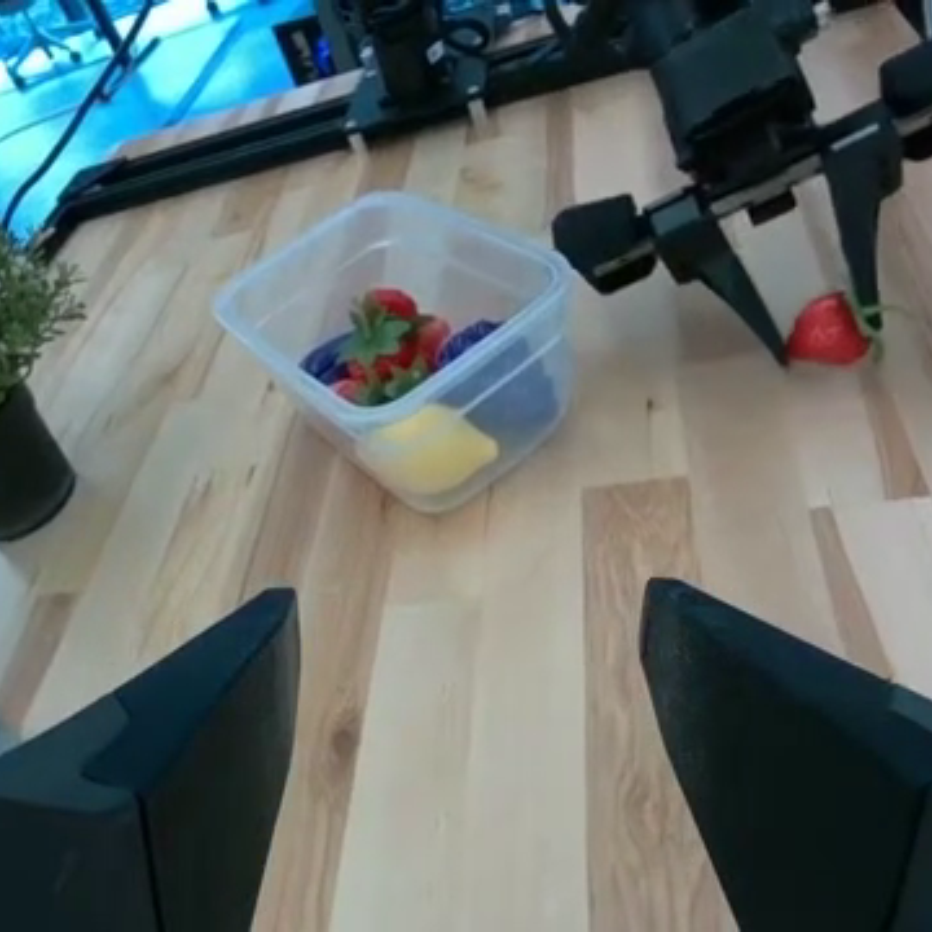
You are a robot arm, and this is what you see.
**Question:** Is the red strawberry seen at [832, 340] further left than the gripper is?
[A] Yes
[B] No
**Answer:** B

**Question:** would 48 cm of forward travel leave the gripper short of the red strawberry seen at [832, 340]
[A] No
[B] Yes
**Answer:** A

